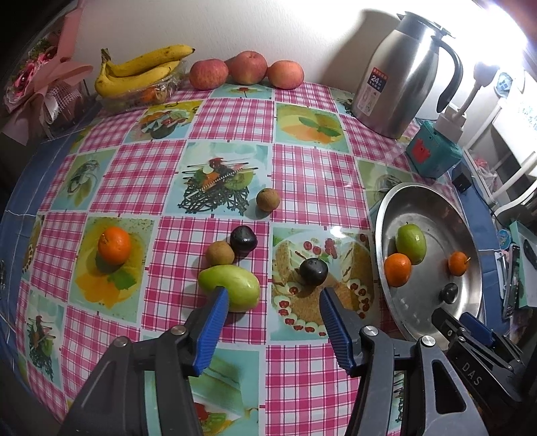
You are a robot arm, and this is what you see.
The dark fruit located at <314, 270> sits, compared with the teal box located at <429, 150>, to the left in the photo.
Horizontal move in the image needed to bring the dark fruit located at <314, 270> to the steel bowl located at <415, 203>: right.
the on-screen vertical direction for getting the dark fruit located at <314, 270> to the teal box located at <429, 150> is up
